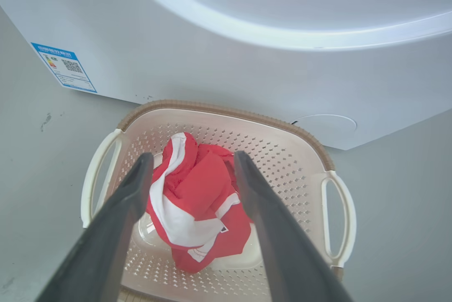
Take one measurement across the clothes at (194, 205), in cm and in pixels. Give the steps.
Physical span ≈ 18.7 cm
Opposite edges: (176, 134), (210, 262)
Span in the image = sqrt((210 - 176)^2 + (262 - 134)^2) = 132 px
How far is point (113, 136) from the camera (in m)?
0.25
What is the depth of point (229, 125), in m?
0.32
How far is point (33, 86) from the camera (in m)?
0.43
